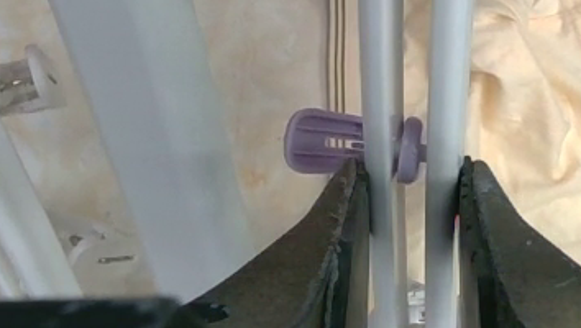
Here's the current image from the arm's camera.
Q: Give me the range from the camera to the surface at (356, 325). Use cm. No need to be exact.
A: ~12 cm
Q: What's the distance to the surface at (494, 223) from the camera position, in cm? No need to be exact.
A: ~11 cm
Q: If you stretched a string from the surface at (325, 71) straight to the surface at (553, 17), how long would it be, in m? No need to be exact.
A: ~0.13 m
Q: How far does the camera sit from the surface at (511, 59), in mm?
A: ~331 mm
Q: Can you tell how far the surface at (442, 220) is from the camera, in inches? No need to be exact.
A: ~5 in
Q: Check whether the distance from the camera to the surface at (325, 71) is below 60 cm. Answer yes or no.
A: Yes
